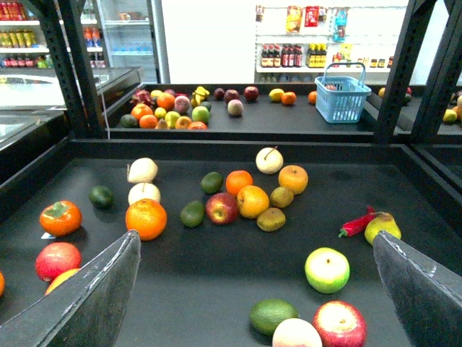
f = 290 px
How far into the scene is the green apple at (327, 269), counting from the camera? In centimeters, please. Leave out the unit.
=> 53.6
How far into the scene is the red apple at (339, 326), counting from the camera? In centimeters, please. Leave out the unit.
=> 43.7
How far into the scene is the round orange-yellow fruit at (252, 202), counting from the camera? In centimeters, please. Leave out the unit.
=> 71.8
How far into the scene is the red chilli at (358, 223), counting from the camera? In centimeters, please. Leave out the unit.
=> 69.2
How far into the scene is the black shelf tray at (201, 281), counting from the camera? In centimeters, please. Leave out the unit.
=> 58.5
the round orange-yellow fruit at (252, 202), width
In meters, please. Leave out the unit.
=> 0.081
